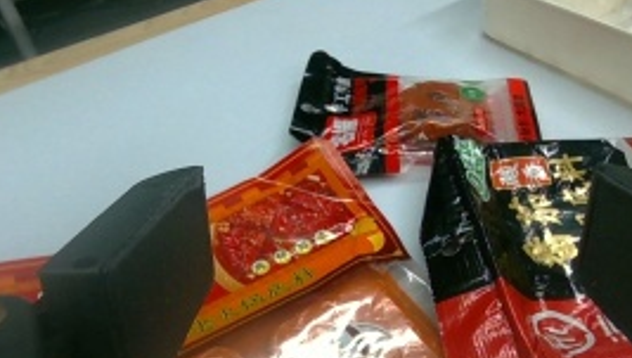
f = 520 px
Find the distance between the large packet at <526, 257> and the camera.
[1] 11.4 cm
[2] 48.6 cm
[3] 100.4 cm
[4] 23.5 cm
4
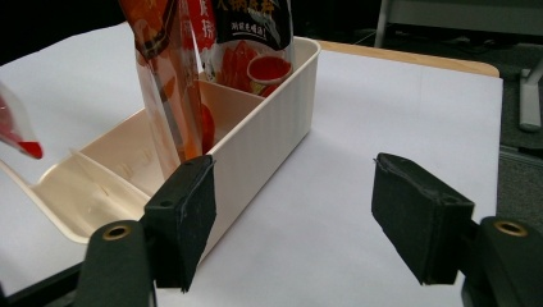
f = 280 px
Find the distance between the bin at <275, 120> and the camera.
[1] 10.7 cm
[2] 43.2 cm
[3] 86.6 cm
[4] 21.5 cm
4
